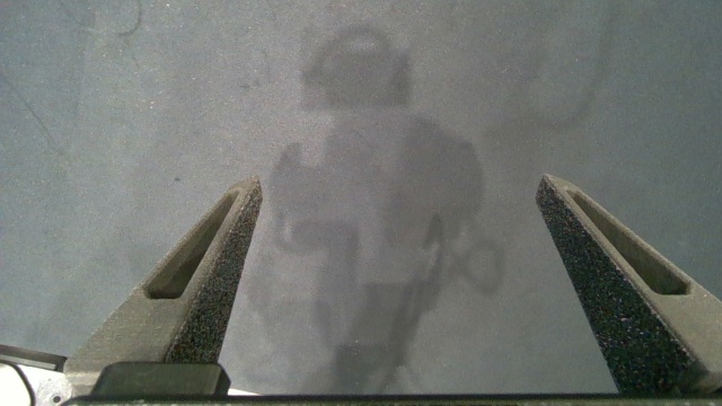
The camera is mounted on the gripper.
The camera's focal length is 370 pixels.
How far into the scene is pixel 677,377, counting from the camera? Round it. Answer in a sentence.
I'd say 3 inches.
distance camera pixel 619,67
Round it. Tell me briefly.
Estimated at 8 inches.
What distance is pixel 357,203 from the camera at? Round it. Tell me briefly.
About 9 inches.
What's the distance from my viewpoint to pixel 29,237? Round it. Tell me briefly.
9 inches or so.
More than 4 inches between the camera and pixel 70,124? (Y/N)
Y
